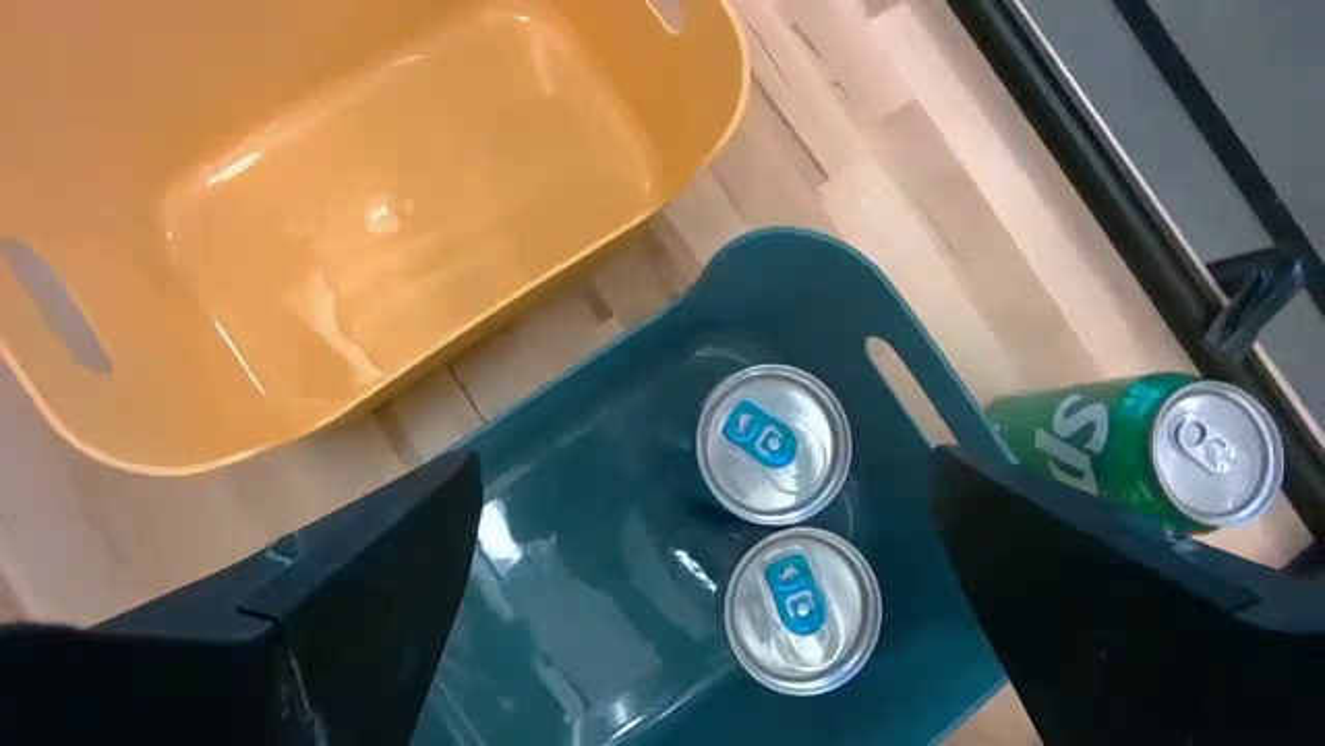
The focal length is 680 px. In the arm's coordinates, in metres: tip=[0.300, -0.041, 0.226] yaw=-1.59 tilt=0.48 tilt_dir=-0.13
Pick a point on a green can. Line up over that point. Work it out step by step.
Green can: pixel (1160, 448)
Going straight down, the gripper lands at: (649, 459)
Error right in the picture ≈ 0.186 m
Error up in the picture ≈ 0.007 m
Picture right, in the arm's axes = (cos(yaw), sin(yaw)) = (cos(-1.59), sin(-1.59)) = (-0.019, -1.000)
Picture up, in the arm's axes = (-sin(yaw), cos(yaw)) = (1.000, -0.019)
Move = error right × picture right + error up × picture up = 0.186 × (-0.019, -1.000) + 0.007 × (1.000, -0.019) = (0.003, -0.186) m
New position = tip + move = (0.300, -0.041) + (0.003, -0.186) = (0.303, -0.227) m
Length of the move = √(0.003² + (-0.186)²) = 0.186 m
Lined up to begin with (within 0.02 m)? 0.186 ≥ 0.02, so no
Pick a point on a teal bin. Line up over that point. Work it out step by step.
Teal bin: pixel (620, 415)
Going straight down, the gripper lands at: (649, 459)
Error right in the picture ≈ -0.015 m
Error up in the picture ≈ 0.023 m
Picture right, in the arm's axes = (cos(yaw), sin(yaw)) = (cos(-1.59), sin(-1.59)) = (-0.019, -1.000)
Picture up, in the arm's axes = (-sin(yaw), cos(yaw)) = (1.000, -0.019)
Move = error right × picture right + error up × picture up = -0.015 × (-0.019, -1.000) + 0.023 × (1.000, -0.019) = (0.023, 0.015) m
New position = tip + move = (0.300, -0.041) + (0.023, 0.015) = (0.323, -0.026) m
Length of the move = √(0.023² + 0.015²) = 0.027 m
Lined up to begin with (within 0.02 m)? 0.027 ≥ 0.02, so no
